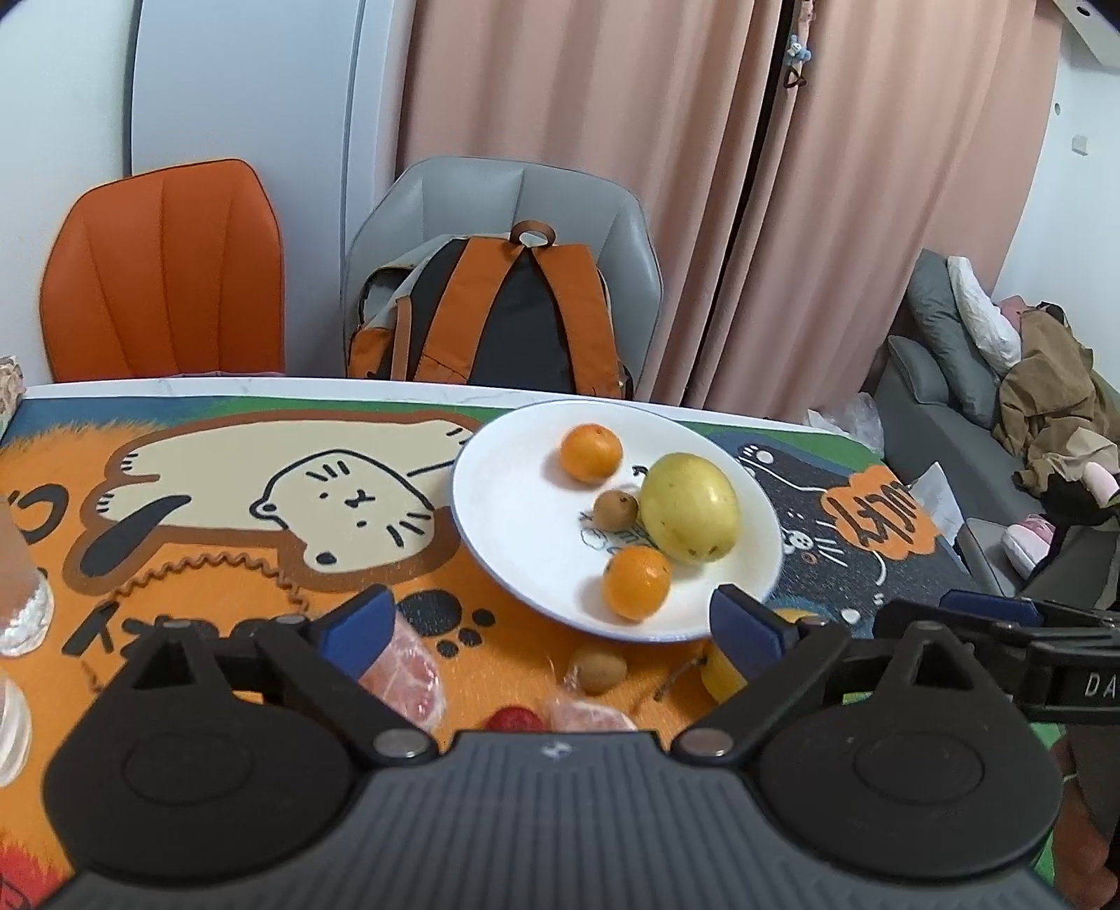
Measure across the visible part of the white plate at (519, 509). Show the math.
Physical size ≈ 20.5 cm
Edges: (455, 463), (777, 579)
Size in pixels = √((777 − 455)² + (579 − 463)²) = 342 px
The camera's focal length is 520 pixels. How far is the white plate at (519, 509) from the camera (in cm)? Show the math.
Depth = focal length × physical size ÷ size in pixels = 520 × 20.5 ÷ 342 = 31.2 cm
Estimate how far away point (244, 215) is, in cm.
71.8
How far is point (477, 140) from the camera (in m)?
1.207
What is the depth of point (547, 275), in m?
0.692
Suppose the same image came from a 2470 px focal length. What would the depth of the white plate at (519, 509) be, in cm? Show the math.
Depth = focal length × physical size ÷ size in pixels = 2470 × 20.5 ÷ 342 = 148.1 cm
